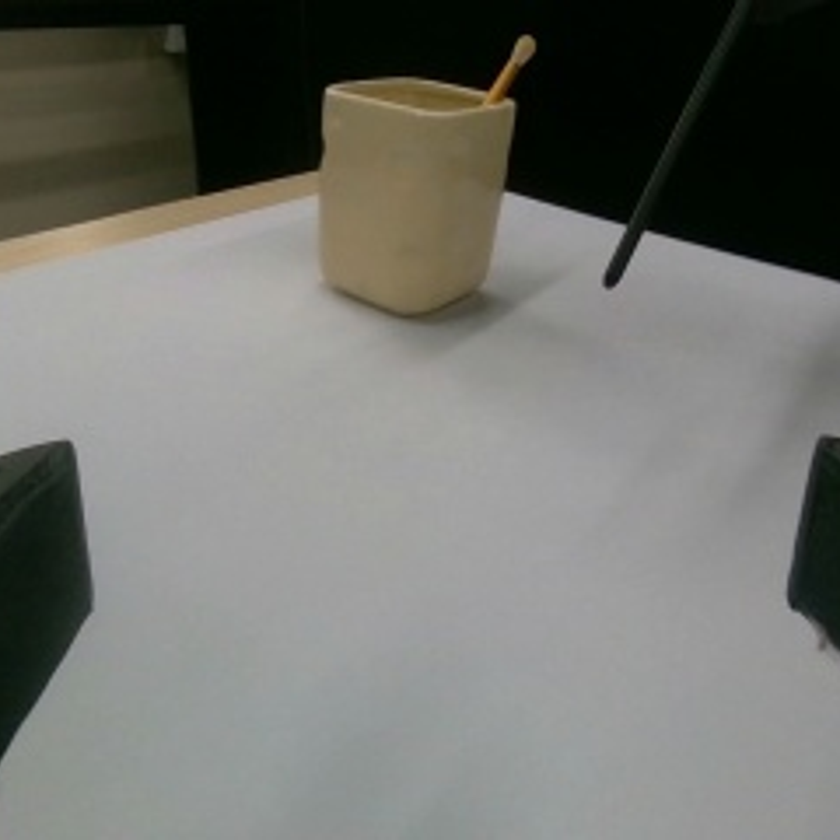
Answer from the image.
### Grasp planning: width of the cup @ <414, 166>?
99 mm

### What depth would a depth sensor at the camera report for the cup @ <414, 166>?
371 mm

